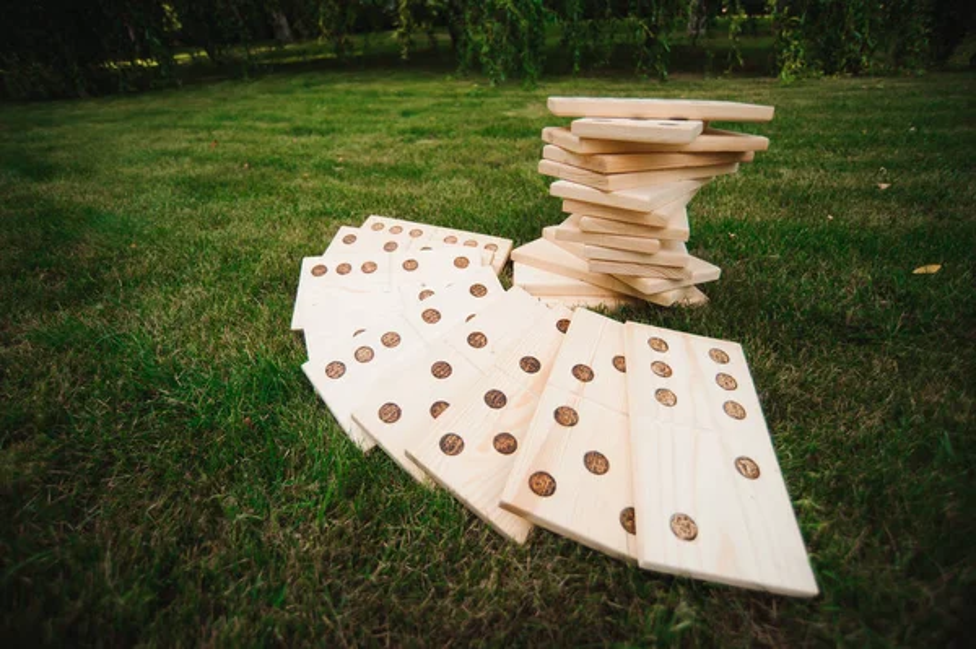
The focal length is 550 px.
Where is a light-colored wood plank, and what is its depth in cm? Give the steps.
Pixel: (706, 469)
Edge pixels: (657, 329), (752, 586)
Apparent size = sqrt((752 - 657)**2 + (586 - 329)**2) = 274 px
Real size ~ 25.0 cm
Depth = focal length * real size / apparent size = 550 * 25.0 / 274 = 50.2 cm
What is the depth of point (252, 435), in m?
0.590
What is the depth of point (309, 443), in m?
0.574
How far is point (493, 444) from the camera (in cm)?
54.2
